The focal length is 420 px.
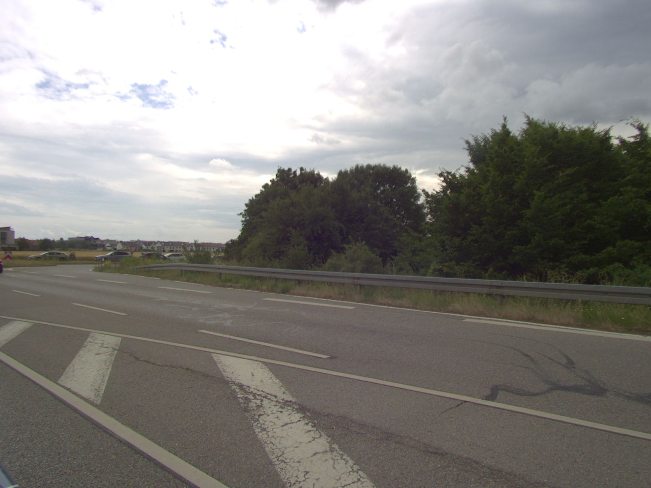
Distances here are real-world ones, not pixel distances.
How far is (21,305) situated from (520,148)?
56.0 ft

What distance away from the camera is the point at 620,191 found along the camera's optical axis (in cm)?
1533

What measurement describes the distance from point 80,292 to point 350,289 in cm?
986

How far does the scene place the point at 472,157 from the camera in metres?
17.5

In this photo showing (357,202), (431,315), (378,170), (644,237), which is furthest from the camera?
(378,170)

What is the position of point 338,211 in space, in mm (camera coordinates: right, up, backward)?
(818, 1964, -26221)

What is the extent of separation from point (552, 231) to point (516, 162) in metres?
3.85

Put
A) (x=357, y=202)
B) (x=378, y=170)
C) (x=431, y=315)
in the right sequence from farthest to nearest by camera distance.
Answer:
(x=378, y=170) → (x=357, y=202) → (x=431, y=315)

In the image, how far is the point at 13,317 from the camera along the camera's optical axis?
9.09 metres

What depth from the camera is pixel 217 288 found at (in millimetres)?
16158

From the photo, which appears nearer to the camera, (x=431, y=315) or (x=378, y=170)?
(x=431, y=315)

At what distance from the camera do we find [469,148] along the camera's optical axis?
699 inches

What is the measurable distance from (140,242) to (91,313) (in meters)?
36.2

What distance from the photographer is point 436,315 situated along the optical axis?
351 inches

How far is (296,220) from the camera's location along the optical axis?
23.5 metres

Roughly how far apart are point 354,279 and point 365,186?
2310cm

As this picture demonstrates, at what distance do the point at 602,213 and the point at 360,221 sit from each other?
14.5 m

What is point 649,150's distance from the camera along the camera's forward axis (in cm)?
1516

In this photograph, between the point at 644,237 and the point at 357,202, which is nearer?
the point at 644,237

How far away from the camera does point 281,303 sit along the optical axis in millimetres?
11169

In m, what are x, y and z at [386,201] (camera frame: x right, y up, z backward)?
(4.75, 3.28, -33.37)

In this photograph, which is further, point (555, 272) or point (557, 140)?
point (557, 140)

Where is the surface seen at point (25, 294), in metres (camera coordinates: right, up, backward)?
(-10.23, -1.68, -13.83)
